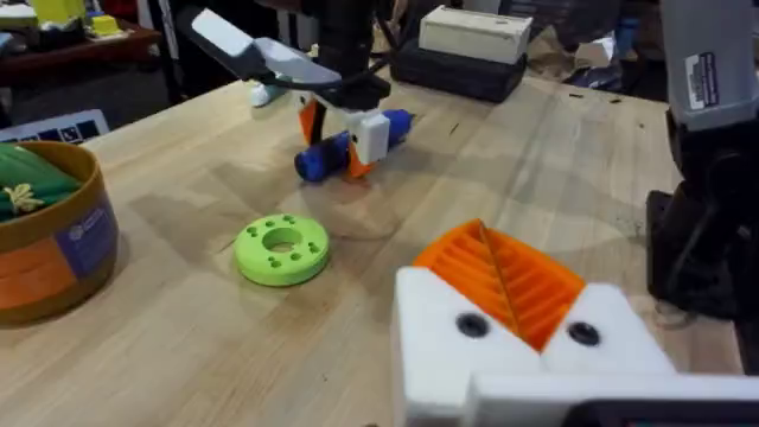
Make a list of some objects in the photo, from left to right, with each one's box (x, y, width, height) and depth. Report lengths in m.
green fabric bundle: [0, 144, 81, 78]; 0.351 m
brown pot: [0, 142, 119, 183]; 0.322 m
yellow box: [91, 15, 30, 22]; 1.381 m
lime green disc: [235, 215, 94, 72]; 0.421 m
black case: [390, 39, 137, 63]; 0.780 m
white box: [419, 6, 113, 58]; 0.772 m

